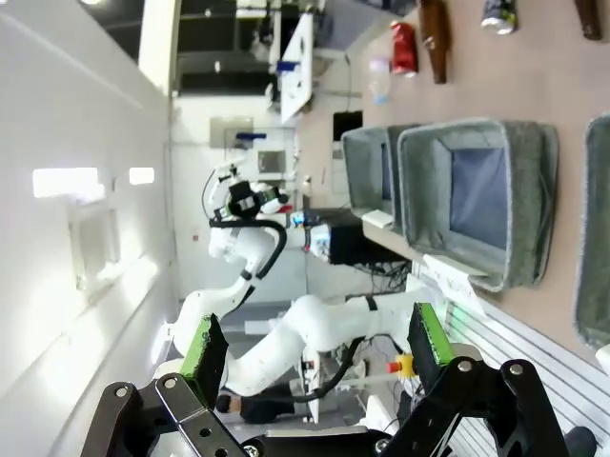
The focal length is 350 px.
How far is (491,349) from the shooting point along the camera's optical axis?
635 millimetres

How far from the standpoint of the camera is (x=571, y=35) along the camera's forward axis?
0.942 feet

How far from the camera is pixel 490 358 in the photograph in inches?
24.99

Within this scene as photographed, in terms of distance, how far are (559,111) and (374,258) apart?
60.88 inches

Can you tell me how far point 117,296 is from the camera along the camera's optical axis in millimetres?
3011

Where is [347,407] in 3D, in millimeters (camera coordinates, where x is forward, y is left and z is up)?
(3413, -408, -1869)

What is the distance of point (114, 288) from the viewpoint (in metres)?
2.976

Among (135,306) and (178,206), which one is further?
(178,206)

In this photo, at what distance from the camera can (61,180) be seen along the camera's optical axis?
2.112m

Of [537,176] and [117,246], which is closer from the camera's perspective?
[537,176]

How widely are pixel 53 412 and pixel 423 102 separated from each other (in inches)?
101.10

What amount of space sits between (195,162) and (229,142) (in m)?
0.614

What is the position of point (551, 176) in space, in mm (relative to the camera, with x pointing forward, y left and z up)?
(358, -305, 74)

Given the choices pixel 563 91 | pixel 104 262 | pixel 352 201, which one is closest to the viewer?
pixel 563 91

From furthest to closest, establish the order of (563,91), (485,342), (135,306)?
1. (135,306)
2. (485,342)
3. (563,91)

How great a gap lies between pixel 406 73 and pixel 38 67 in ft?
7.878

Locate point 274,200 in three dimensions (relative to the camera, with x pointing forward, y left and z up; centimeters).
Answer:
(83.1, 8.6, 8.4)

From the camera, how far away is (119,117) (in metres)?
3.221

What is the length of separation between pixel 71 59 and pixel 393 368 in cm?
303.8

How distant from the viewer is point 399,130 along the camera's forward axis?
0.649 metres

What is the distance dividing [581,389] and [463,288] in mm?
243

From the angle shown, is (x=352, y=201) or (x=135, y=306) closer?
(x=352, y=201)

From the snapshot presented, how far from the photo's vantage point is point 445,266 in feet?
1.657
